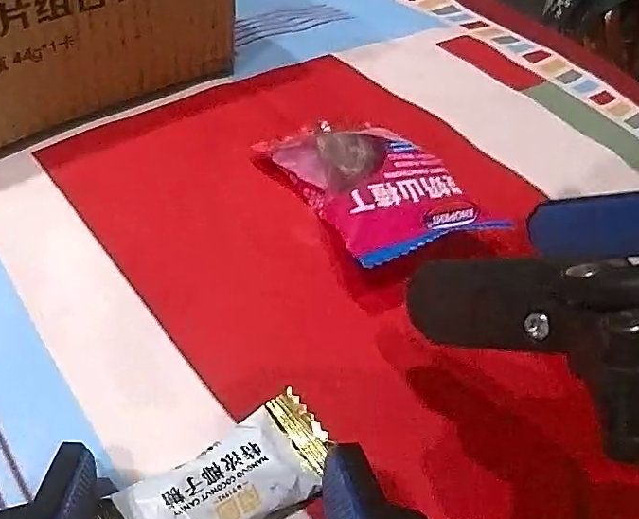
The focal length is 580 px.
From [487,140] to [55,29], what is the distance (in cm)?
18.2

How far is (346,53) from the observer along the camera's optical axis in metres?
0.293

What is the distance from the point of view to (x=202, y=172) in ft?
0.673

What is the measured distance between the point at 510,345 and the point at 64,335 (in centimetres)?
11.3

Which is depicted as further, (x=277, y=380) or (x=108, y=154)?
(x=108, y=154)

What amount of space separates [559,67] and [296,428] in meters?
0.297

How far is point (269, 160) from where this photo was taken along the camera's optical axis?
21.1 centimetres

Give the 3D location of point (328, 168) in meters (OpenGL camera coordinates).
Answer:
(0.004, 0.030, -0.189)

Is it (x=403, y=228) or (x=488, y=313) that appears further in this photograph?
(x=403, y=228)

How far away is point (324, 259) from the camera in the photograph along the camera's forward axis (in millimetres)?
181

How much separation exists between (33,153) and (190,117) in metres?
0.066

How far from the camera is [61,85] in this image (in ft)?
0.660

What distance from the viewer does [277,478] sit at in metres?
0.118

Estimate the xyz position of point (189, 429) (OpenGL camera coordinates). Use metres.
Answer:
(-0.031, -0.041, -0.133)

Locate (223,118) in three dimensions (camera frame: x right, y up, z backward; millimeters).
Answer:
(-38, 58, -233)

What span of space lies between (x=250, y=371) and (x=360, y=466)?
4.9cm

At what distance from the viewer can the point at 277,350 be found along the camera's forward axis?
15.3 centimetres

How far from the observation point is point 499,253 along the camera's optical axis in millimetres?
194

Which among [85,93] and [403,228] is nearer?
[403,228]

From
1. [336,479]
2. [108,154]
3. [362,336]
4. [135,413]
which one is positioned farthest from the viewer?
[108,154]

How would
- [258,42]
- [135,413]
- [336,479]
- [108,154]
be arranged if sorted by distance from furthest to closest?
[258,42] → [108,154] → [135,413] → [336,479]

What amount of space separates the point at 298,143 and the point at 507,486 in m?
0.131

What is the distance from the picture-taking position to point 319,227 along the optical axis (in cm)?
19.1
